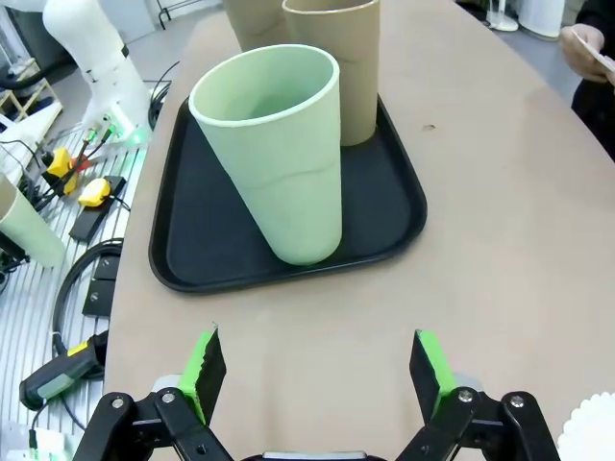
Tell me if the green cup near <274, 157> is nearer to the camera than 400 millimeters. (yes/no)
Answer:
Yes
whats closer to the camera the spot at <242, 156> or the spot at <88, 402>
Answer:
The spot at <242, 156>
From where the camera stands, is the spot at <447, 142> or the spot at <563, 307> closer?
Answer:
The spot at <563, 307>
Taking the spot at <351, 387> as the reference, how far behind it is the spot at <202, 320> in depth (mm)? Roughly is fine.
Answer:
~46 millimeters
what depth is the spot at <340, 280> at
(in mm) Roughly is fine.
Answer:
~286 millimeters
